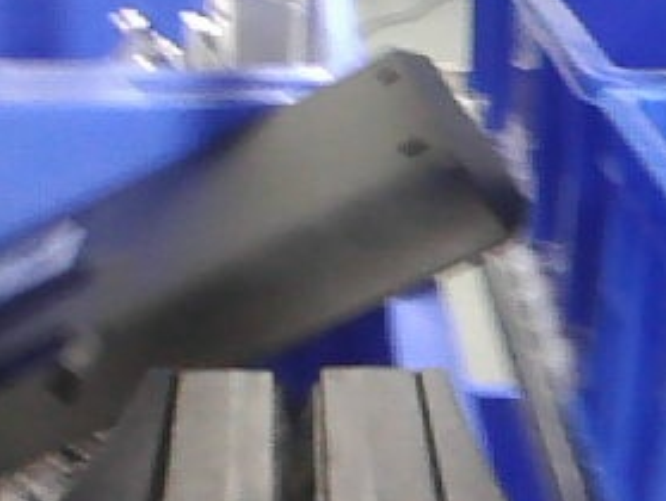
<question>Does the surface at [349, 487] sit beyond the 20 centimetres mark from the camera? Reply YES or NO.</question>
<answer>NO</answer>
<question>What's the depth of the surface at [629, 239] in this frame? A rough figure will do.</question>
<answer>52 centimetres</answer>
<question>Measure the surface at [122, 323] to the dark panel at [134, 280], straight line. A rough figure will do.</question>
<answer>3 centimetres</answer>
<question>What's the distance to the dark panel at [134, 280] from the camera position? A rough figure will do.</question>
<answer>45 centimetres</answer>
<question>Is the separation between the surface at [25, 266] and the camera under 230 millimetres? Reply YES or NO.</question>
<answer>NO</answer>
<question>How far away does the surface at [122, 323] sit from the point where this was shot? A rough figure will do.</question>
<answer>42 centimetres</answer>
